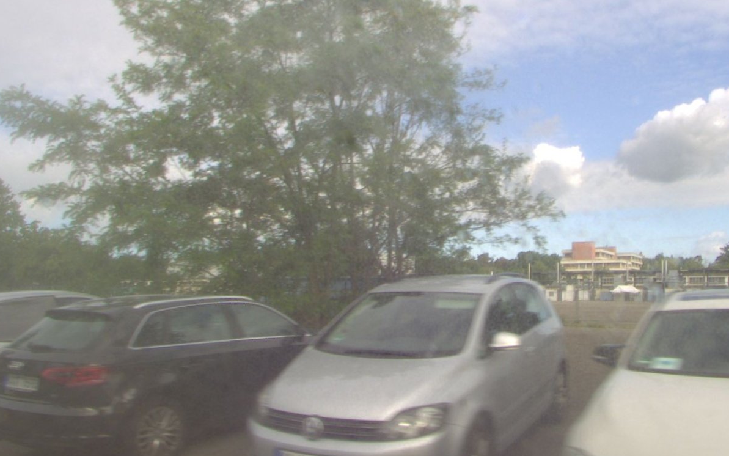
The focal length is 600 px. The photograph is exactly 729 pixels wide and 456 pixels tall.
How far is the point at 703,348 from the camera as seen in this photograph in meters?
4.53

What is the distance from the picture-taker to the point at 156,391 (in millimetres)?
5313

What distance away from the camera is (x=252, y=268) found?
1244cm

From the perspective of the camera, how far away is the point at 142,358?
5.20m

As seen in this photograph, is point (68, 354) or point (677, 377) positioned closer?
point (677, 377)

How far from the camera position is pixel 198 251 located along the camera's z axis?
10.5 meters

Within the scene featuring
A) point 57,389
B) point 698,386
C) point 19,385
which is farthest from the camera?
point 19,385

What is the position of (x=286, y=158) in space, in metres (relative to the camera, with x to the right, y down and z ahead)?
(-1.47, -1.27, 12.01)

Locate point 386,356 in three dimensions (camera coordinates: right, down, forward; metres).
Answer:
(0.17, 0.95, 4.58)

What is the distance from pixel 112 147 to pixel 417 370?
9.58 metres

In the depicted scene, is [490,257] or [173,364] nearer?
[173,364]

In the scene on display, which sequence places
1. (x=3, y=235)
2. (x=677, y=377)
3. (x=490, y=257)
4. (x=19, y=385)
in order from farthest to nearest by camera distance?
(x=3, y=235) → (x=490, y=257) → (x=19, y=385) → (x=677, y=377)

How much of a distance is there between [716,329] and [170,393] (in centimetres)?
514

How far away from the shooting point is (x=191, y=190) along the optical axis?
12.4 meters

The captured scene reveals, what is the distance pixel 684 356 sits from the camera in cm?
457

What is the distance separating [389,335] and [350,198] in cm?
538

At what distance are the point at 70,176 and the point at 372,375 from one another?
971 cm

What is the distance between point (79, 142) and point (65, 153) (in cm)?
33

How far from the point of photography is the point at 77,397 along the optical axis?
4.83 meters

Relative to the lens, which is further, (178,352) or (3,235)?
(3,235)

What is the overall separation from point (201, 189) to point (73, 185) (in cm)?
315

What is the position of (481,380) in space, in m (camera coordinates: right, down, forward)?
(0.86, 1.06, 4.23)

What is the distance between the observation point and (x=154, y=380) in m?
5.15
